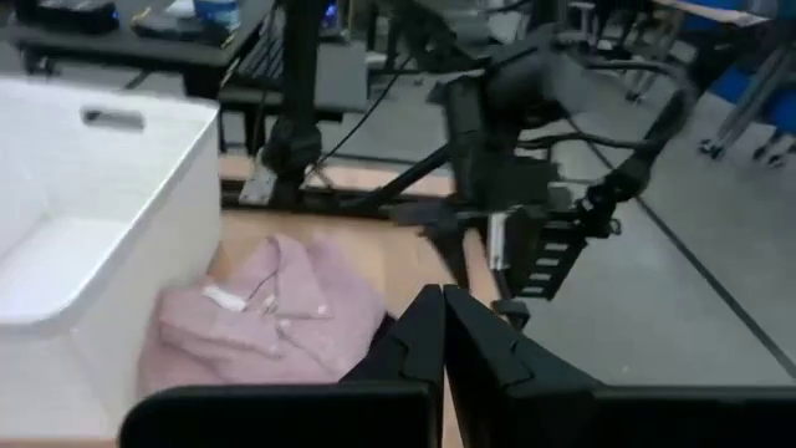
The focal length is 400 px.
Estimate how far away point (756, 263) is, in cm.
246.4
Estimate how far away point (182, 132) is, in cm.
56.1
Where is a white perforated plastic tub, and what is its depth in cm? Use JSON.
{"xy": [112, 215], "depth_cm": 62.8}
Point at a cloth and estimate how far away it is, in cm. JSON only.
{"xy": [294, 340], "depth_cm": 44.7}
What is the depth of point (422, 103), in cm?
372.1
